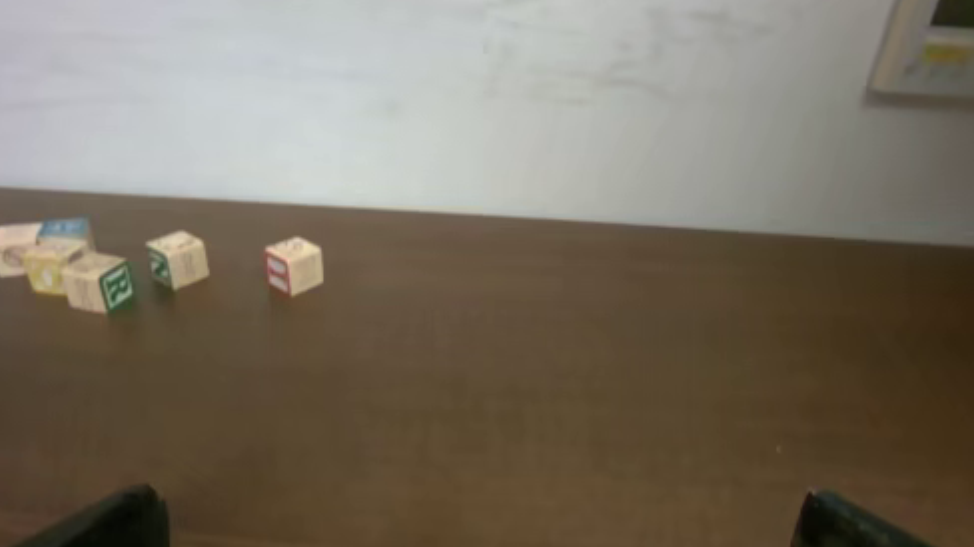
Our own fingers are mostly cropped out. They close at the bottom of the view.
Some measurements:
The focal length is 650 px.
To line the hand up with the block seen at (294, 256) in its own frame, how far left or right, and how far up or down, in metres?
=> left by 0.136 metres, then down by 0.107 metres
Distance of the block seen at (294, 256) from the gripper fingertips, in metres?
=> 0.403 metres
